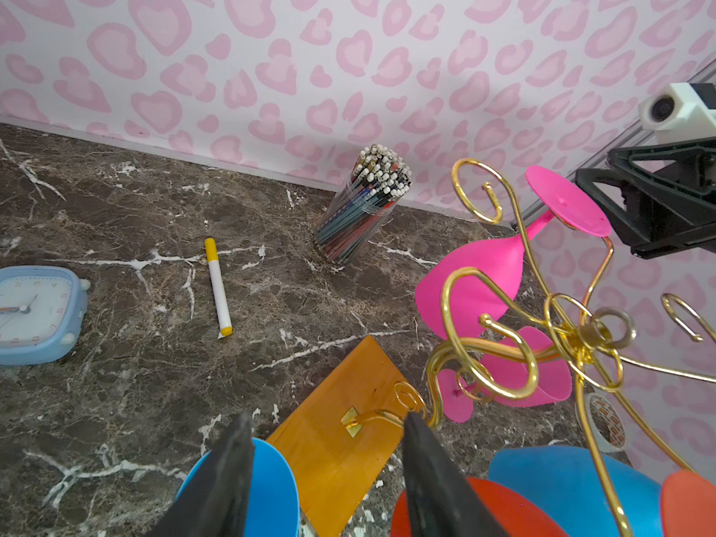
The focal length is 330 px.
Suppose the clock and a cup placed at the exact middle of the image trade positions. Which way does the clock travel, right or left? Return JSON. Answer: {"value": "right"}
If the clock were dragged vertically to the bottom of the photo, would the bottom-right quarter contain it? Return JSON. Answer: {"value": "no"}
